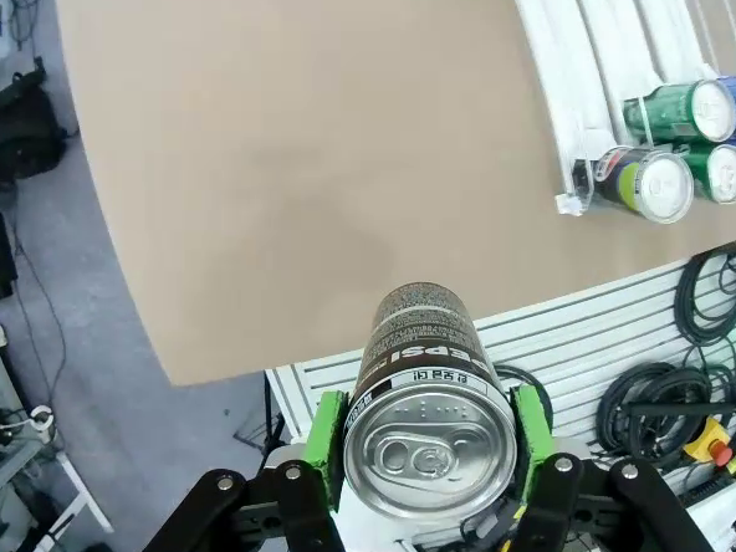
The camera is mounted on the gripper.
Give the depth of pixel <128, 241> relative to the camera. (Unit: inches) 18.4
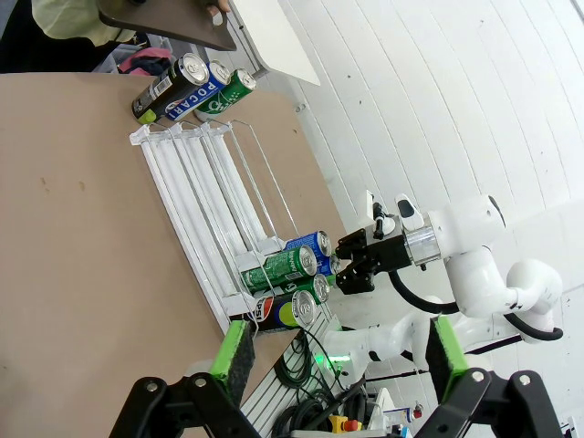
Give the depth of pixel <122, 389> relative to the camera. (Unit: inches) 13.2
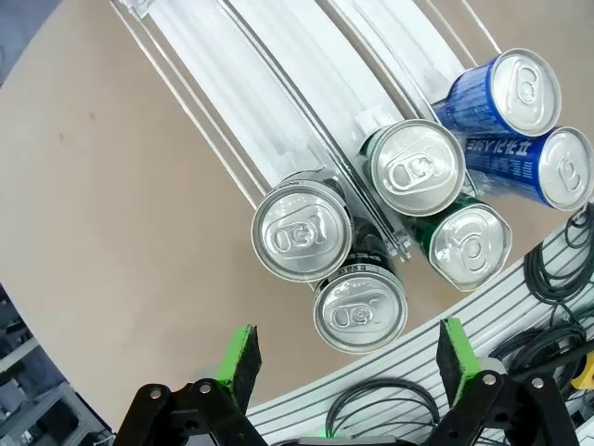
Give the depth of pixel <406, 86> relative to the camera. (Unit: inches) 10.9
